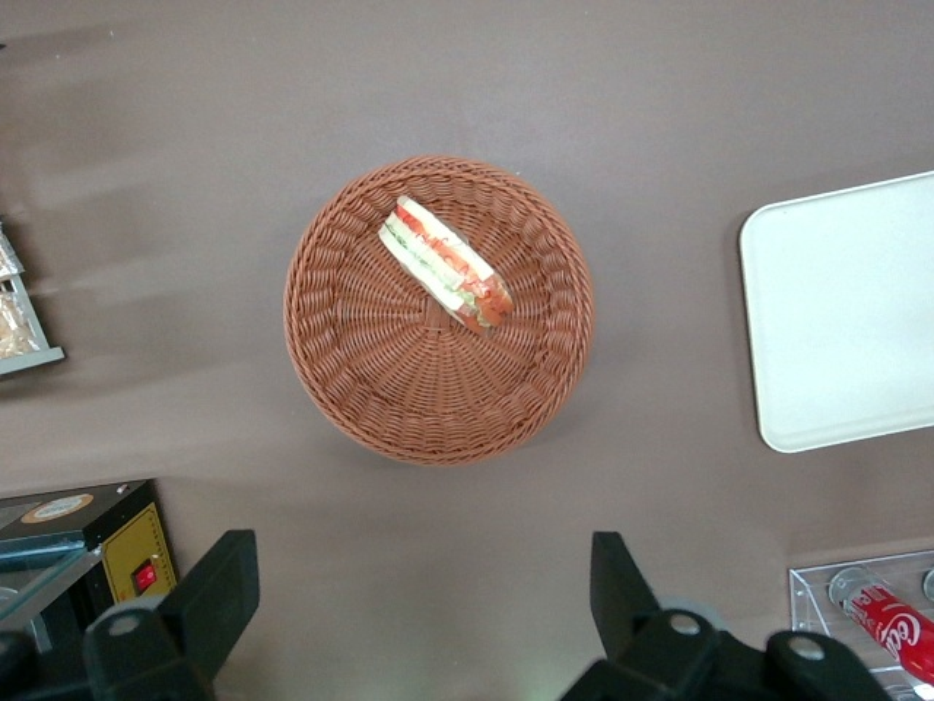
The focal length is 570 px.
- the basket how wide
Give it in centimeters. Return JSON.
- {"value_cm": 29.1}
- From where this photo was taken, how far away is the basket in centimeters? Return JSON.
- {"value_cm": 59.5}
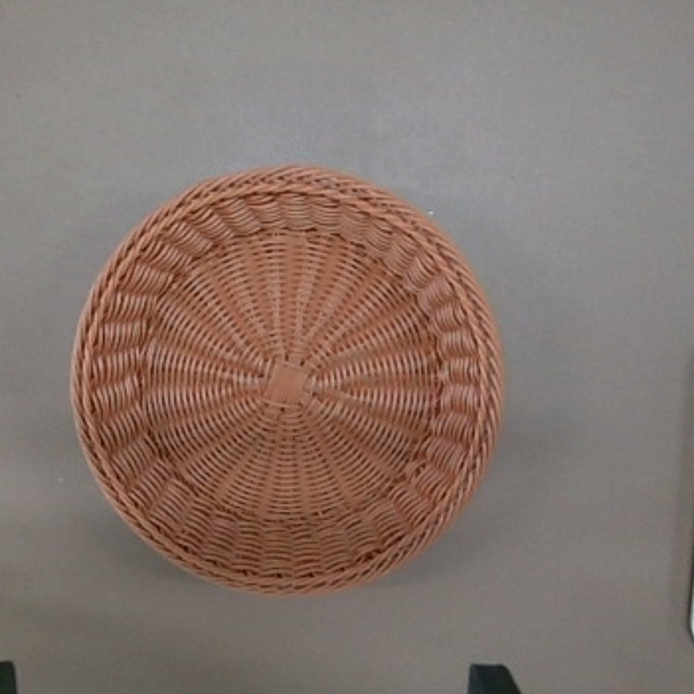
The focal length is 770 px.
- From where this photo was taken, how far away is the basket in centimeters? Return JSON.
- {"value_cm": 55.9}
